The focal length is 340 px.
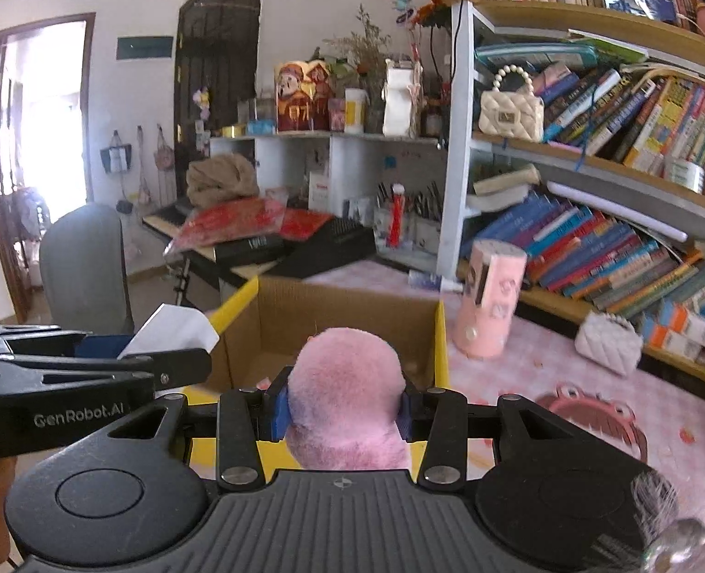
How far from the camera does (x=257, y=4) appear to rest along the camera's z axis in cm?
124.6

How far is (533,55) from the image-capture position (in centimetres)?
46.2

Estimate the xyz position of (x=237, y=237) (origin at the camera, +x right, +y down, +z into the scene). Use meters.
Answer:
(-0.287, -0.123, 0.821)

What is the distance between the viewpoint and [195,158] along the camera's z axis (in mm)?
2014

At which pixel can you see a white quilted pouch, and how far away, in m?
(609, 342), 0.436 m

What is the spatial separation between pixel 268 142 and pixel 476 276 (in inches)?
38.86

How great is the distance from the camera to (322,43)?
3.454 ft

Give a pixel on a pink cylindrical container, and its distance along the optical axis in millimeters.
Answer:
[489, 305], 449 millimeters

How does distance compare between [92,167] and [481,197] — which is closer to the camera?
[481,197]

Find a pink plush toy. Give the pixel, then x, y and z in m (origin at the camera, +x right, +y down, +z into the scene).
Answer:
(348,398), at (-0.001, 0.034, 0.102)

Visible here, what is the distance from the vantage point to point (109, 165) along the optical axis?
6.075 feet

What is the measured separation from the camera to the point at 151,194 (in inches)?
86.56

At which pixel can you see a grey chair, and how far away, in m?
[85,268], 0.956 m

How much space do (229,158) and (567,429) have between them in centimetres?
133.6

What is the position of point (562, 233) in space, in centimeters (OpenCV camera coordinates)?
(41.6, -10.6, 58.4)

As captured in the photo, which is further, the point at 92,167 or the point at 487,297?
the point at 92,167

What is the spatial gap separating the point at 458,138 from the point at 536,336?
0.394 meters

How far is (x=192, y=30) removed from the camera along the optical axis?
169.6 cm

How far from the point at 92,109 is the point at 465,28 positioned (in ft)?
7.934

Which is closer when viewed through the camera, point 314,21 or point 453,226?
point 453,226

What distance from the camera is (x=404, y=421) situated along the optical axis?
0.324 feet
